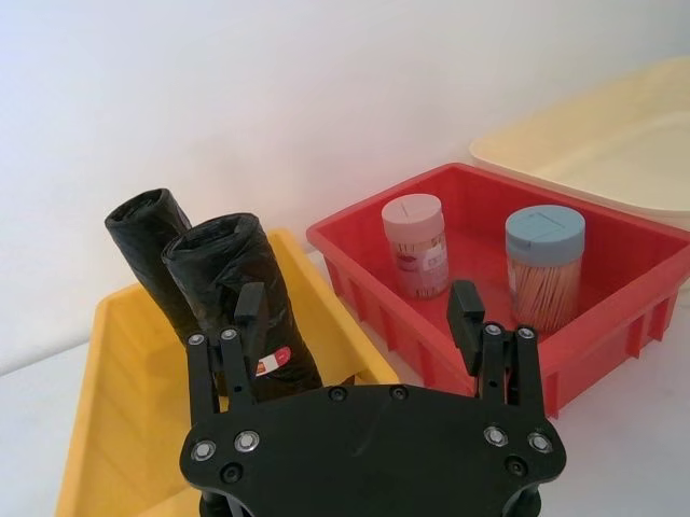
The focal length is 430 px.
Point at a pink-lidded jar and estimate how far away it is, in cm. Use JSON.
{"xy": [413, 218], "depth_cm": 34.9}
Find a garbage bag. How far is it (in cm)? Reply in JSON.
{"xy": [223, 253], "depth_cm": 19.3}
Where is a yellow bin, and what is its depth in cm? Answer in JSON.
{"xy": [133, 414], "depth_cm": 32.5}
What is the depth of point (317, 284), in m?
0.33
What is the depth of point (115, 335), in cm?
37.4
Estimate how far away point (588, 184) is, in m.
0.54
